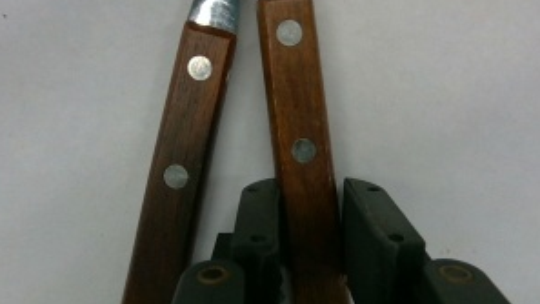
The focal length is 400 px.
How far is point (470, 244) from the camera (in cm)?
11.3
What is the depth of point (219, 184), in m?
0.106
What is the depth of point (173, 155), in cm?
9.7
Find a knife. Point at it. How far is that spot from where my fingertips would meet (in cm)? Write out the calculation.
Where the fingertips would meet: pixel (314, 206), depth ~ 11.2 cm
Knife: pixel (206, 42), depth ~ 9.4 cm
Ahead = object depth - fingertip depth = 9.4 - 11.2 = -1.8 cm
Right of the fingertips ~ -2.7 cm
Down from the fingertips ~ -4.0 cm
Distance = sqrt(ahead**2 + right**2 + down**2) = sqrt((-1.8)**2 + (-2.7)**2 + (-4.0)**2) = 5.2 cm
